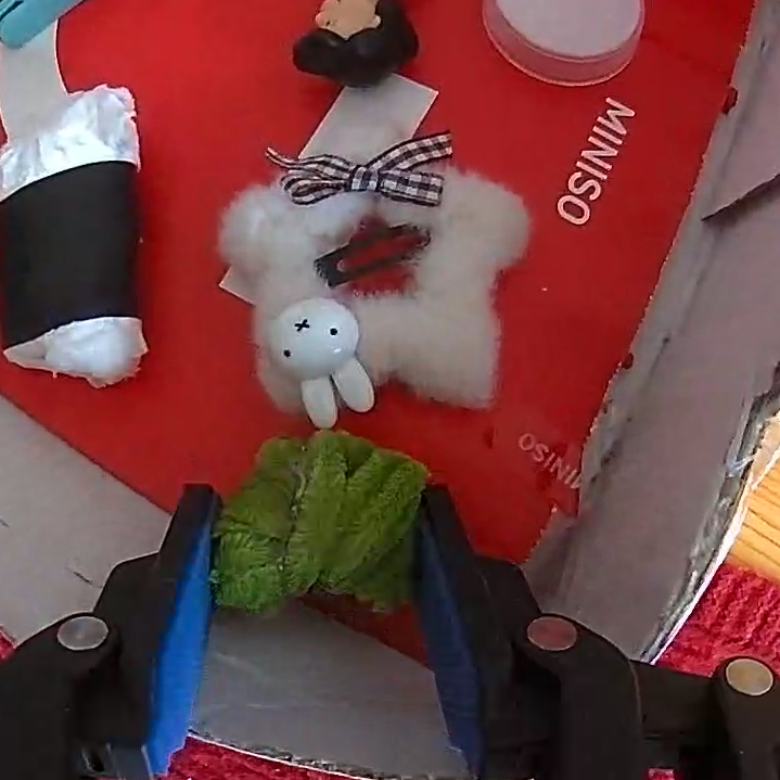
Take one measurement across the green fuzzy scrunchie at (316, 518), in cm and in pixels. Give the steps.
Physical span ≈ 3.3 cm
Opposite edges: (218, 521), (416, 521)
Apparent span = 416 − 218 = 198 px
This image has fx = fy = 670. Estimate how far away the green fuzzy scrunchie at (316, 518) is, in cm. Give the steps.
Depth = focal length × physical span ÷ apparent span = 670 × 3.3 ÷ 198 = 11.2 cm
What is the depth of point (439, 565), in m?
0.093
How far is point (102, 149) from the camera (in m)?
0.148
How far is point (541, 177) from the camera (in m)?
0.147
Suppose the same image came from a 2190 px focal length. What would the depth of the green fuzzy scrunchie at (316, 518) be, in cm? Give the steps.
Depth = focal length × physical span ÷ apparent span = 2190 × 3.3 ÷ 198 = 36.5 cm
